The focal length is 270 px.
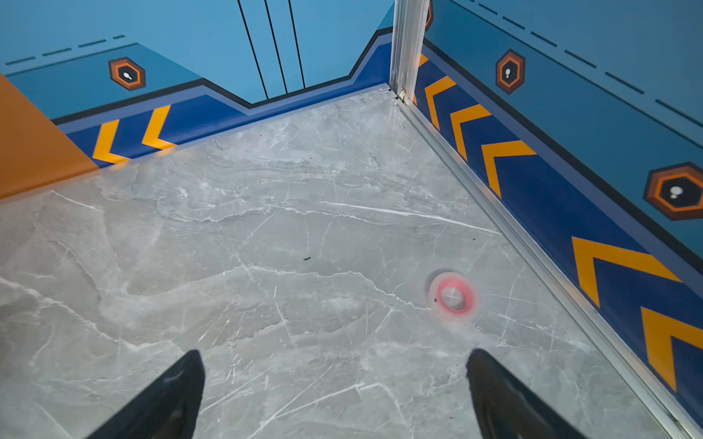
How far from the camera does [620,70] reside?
23.9 centimetres

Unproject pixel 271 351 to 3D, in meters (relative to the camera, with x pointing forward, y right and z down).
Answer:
(0.271, -0.083, 0.126)

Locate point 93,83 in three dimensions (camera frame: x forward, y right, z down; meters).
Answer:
(0.371, -0.385, -0.188)

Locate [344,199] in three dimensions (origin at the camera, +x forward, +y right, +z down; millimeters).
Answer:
(371, -11, -26)

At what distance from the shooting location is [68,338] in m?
0.284

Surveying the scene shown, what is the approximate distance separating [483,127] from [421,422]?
1.189ft

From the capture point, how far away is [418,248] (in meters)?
0.326

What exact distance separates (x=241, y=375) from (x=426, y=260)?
0.746 feet

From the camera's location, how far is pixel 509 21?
0.315 m

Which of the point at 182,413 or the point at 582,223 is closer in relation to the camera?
the point at 182,413

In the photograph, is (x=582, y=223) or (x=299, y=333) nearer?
(x=299, y=333)

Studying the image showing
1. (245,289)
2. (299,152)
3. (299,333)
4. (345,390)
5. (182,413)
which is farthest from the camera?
(299,152)

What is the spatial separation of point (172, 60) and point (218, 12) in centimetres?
9.9

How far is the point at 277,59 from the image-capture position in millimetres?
446

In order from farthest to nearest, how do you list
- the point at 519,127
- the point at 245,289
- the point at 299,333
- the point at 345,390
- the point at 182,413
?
1. the point at 519,127
2. the point at 245,289
3. the point at 299,333
4. the point at 345,390
5. the point at 182,413

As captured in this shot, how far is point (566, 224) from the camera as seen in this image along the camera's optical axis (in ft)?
1.081

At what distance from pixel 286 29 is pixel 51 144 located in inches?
16.55

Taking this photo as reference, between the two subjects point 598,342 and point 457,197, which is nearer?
point 598,342

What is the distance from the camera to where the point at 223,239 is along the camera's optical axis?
346 millimetres

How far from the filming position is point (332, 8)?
42.5 cm

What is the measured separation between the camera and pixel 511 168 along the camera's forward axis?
379 mm

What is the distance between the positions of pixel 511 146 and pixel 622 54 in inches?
5.52

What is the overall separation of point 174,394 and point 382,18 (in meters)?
0.553
